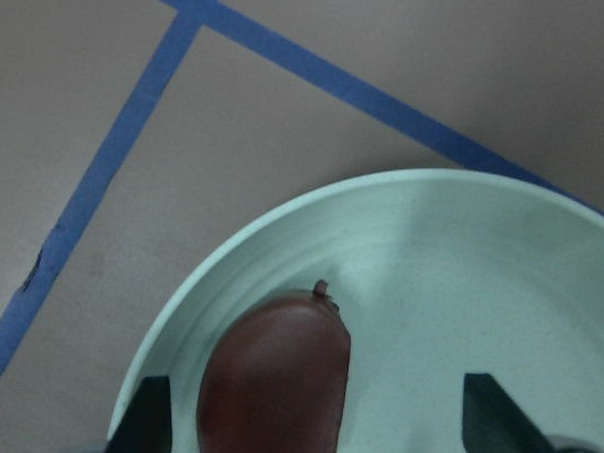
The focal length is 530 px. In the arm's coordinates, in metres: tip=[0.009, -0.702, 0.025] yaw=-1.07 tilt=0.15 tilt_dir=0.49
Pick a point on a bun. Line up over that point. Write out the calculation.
Bun: pixel (273, 387)
Where the gripper would land: (313, 391)
Gap right in the image ≈ -0.013 m
Gap up in the image ≈ 0.007 m
Image right, in the arm's axes = (cos(yaw), sin(yaw)) = (cos(-1.07), sin(-1.07)) = (0.480, -0.877)
Image up, in the arm's axes = (-sin(yaw), cos(yaw)) = (0.877, 0.480)
Move = gap right · image right + gap up · image up = -0.013 · (0.480, -0.877) + 0.007 · (0.877, 0.480) = (0.000, 0.015) m
Target = tip + move = (0.009, -0.702) + (0.000, 0.015) = (0.009, -0.687) m
Length of the move = √(0.000² + 0.015²) = 0.015 m
Lined up before the move (within 0.02 m)? 0.015 < 0.02, so yes
